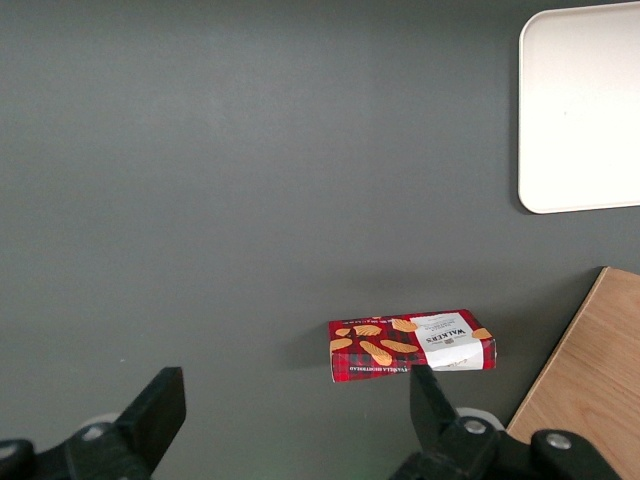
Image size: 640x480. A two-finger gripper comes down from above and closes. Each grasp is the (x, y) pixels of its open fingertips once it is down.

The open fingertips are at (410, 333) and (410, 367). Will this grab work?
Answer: Yes

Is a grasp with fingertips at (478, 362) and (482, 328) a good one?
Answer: No

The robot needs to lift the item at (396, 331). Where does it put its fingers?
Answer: [[430, 360], [491, 331]]

